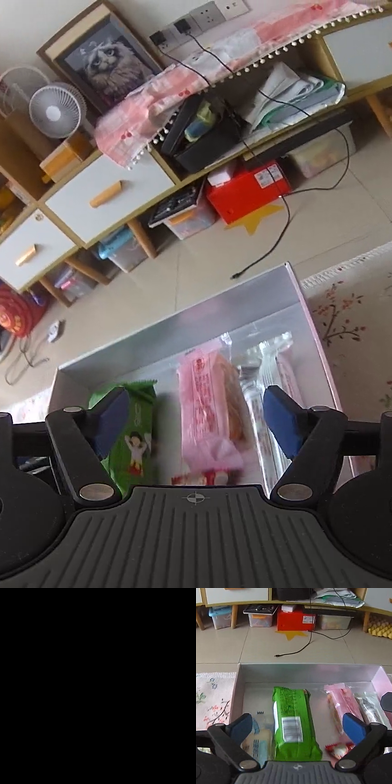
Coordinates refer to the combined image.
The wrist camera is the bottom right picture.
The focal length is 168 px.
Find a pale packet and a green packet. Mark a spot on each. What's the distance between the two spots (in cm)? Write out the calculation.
Pale packet: pixel (259, 739), depth ≈ 19.3 cm
Green packet: pixel (294, 721), depth ≈ 18.9 cm
Difference in the image plane ≈ 5.0 cm
Depth difference = 19.3 − 18.9 = 0.4 cm
Total distance = √(difference in the image plane² + depth difference²) = √(5.0² + 0.4²) = 5.0 cm
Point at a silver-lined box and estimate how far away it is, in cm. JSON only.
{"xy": [309, 673], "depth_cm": 27.4}
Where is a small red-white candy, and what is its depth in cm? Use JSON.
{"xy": [340, 749], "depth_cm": 19.4}
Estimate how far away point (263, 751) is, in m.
0.179
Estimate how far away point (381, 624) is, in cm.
111.9
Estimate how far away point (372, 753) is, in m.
0.069
